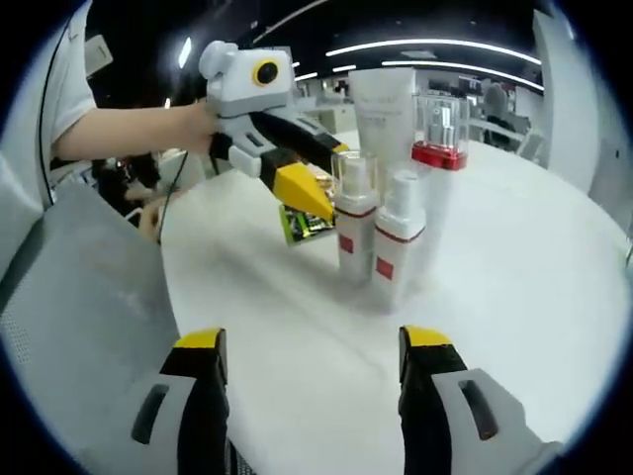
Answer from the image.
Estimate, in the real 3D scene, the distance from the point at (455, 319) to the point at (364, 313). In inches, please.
3.4
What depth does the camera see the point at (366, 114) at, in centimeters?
14.8
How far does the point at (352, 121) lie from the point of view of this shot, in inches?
97.8
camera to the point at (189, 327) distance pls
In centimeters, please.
18.0
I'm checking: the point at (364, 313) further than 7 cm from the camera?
yes
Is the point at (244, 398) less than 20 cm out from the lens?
yes
